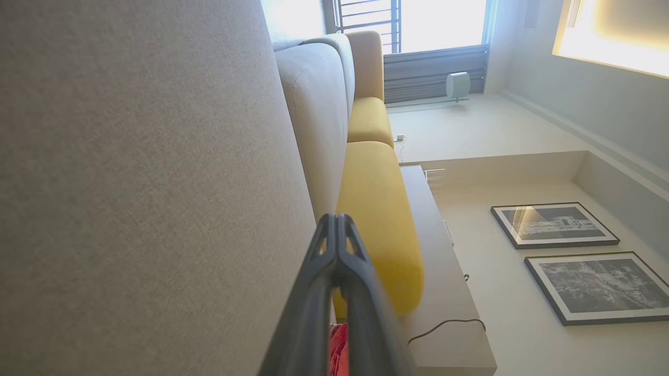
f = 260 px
Estimate the camera's range to pixel column 567, row 131.

2.19 m

Guess how far pixel column 561, row 154 is from the lens.

1.90 m

Could you estimate how far pixel column 107, row 284 is from the camera?

0.13 m

How far does the camera sit from pixel column 423, row 95?

3.63 m

What's the distance to pixel column 78, row 267 from the camera position?

0.12 m

